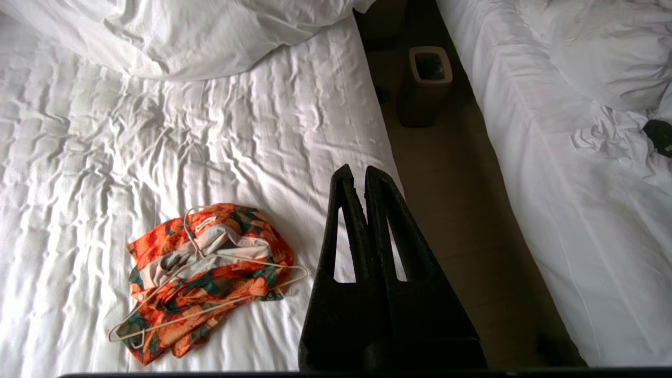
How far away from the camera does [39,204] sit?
0.80 metres

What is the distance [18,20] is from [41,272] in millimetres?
836

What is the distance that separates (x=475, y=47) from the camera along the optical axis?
1.27 metres

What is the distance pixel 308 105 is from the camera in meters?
0.95

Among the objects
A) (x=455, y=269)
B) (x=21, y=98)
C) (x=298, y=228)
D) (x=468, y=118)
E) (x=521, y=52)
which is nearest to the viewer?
(x=298, y=228)

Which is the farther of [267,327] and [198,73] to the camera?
[198,73]

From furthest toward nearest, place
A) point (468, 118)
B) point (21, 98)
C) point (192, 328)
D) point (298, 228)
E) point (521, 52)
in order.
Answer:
1. point (468, 118)
2. point (521, 52)
3. point (21, 98)
4. point (298, 228)
5. point (192, 328)

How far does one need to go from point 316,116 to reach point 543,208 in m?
0.73

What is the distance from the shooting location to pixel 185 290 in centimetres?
66.4

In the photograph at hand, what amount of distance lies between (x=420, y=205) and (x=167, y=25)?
1114mm

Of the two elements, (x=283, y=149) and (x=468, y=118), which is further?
(x=468, y=118)

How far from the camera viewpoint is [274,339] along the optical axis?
0.68 meters

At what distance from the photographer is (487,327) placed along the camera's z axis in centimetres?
124.5

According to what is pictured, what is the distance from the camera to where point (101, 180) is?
2.736 ft

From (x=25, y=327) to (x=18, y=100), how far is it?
0.63 meters

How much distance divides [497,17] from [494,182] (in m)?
0.69

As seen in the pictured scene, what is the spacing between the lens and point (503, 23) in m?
1.16

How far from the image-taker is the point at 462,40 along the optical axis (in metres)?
1.37

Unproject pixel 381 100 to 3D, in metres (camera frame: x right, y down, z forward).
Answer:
(0.227, -0.458, 1.726)

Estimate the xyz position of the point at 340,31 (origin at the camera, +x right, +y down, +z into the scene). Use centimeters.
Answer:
(1.2, -50.8, 108.6)

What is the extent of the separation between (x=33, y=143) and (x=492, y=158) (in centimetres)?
166.2

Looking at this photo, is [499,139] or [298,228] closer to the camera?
[298,228]

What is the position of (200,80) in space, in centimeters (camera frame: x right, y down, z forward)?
(-39.8, -31.8, 98.1)
